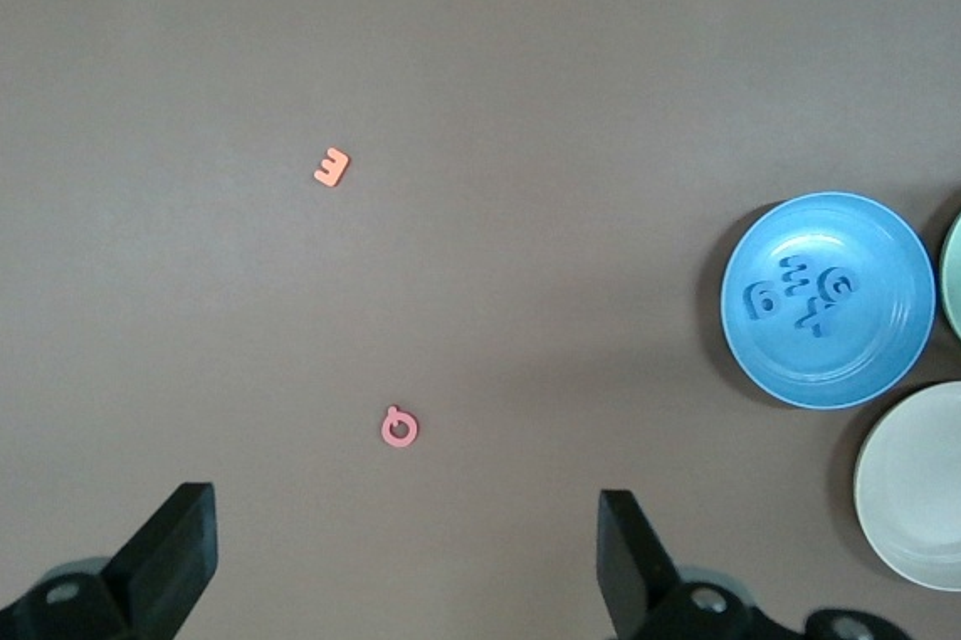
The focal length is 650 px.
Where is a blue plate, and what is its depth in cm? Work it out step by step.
Position in the image: (830, 288)
Edge pixels: (828, 194), (828, 409)
Apparent span = 409 - 194 = 215 px
Actual span ~ 19.3 cm
Distance = focal length * actual span / apparent span = 650 * 19.3 / 215 = 58.3 cm
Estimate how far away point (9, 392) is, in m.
0.614
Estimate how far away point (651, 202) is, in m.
0.607
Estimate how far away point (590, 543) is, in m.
0.619
